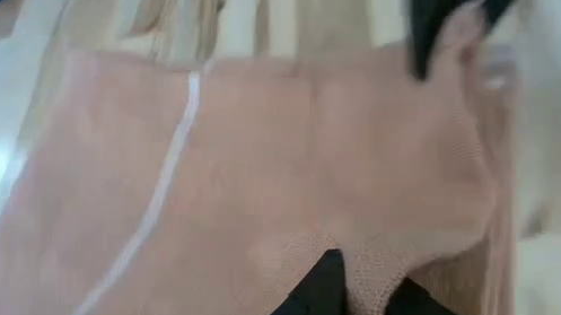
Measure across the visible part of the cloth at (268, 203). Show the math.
Real span ≈ 27.3 cm
Endpoints: (6, 206), (511, 201)
Span in the image = sqrt((511 - 6)^2 + (206 - 201)^2) = 505 px
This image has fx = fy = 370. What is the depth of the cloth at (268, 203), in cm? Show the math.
Distance from the camera = focal length * real span / span in the image = 370 * 27.3 / 505 = 20.0 cm
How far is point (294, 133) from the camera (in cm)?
19.3
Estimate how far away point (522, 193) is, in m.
0.164
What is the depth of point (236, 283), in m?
0.171
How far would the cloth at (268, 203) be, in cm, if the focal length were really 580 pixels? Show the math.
Distance from the camera = focal length * real span / span in the image = 580 * 27.3 / 505 = 31.4 cm
